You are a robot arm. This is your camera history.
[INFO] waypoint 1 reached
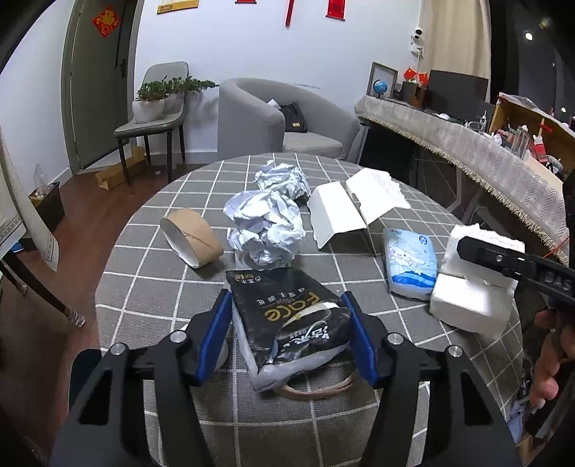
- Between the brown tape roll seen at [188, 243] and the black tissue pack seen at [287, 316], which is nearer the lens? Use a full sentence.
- The black tissue pack seen at [287, 316] and the brown tape roll seen at [188, 243] differ in depth, and the closer of them is the black tissue pack.
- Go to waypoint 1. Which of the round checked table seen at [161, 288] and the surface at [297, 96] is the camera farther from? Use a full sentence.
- For the round checked table seen at [161, 288] versus the surface at [297, 96], the deeper object is the surface at [297, 96].
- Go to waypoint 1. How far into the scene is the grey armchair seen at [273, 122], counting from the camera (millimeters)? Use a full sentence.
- The camera sees the grey armchair seen at [273, 122] at a depth of 746 mm.
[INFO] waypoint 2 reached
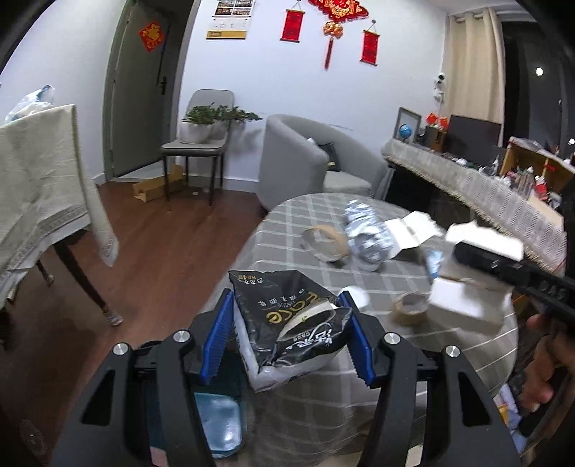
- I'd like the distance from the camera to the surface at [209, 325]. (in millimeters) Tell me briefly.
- The depth of the surface at [209, 325] is 83 mm.
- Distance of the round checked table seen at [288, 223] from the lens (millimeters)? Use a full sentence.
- Measured from the camera, the round checked table seen at [288, 223] is 335 mm away.
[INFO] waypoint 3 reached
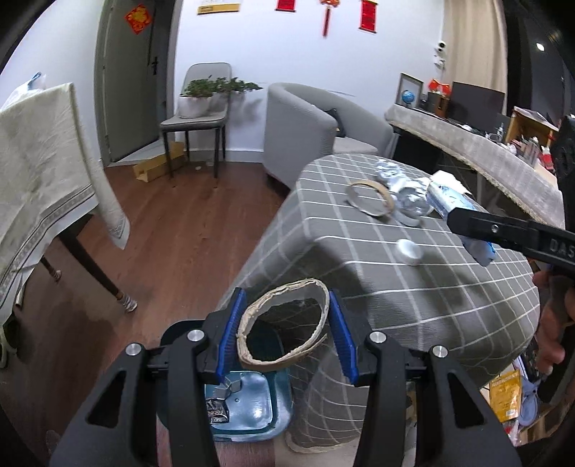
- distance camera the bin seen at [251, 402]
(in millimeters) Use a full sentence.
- Relative to the camera, the bin seen at [251, 402] sits at a depth of 461 mm.
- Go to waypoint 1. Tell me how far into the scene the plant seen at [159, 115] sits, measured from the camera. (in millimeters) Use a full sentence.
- The plant seen at [159, 115] has a depth from the camera of 1031 mm.
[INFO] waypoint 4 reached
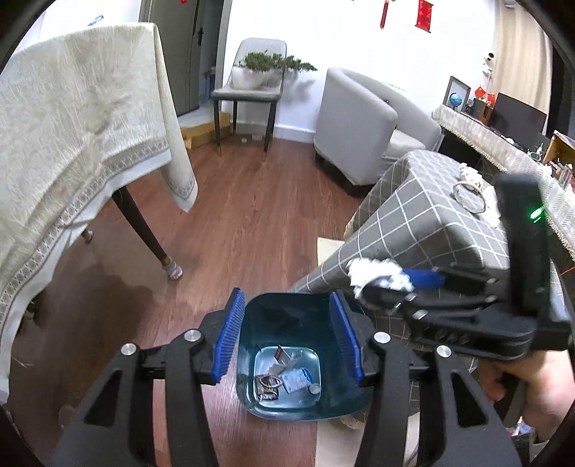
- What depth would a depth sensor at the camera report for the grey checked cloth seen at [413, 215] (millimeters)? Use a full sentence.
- The grey checked cloth seen at [413, 215] sits 249 mm from the camera.
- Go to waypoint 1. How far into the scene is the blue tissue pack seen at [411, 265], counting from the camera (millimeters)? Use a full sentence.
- The image puts the blue tissue pack seen at [411, 265] at a depth of 165 mm.
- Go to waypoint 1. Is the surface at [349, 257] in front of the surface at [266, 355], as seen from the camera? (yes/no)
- No.
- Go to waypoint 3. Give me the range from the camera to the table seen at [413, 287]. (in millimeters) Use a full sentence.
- The table seen at [413, 287] has a depth from the camera of 167 mm.
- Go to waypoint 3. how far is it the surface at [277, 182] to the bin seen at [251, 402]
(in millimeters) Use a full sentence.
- The straight-line distance between the surface at [277, 182] and the bin seen at [251, 402] is 1285 mm.
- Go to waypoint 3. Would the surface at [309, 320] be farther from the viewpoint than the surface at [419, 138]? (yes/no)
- No.
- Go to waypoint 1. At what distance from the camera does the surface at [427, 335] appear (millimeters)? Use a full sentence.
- Along the camera's viewing axis, the surface at [427, 335] is 133 mm out.
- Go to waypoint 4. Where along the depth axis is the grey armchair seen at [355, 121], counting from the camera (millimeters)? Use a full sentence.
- The grey armchair seen at [355, 121] is at a depth of 938 mm.
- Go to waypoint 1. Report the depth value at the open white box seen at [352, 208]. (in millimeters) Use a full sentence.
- The camera is separated from the open white box seen at [352, 208] by 192 mm.
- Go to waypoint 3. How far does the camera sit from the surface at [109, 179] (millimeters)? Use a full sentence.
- From where the picture was taken, the surface at [109, 179] is about 1343 mm away.
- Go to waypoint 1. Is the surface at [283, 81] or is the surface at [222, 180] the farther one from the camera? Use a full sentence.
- Of the two, the surface at [283, 81] and the surface at [222, 180], the farther is the surface at [283, 81].
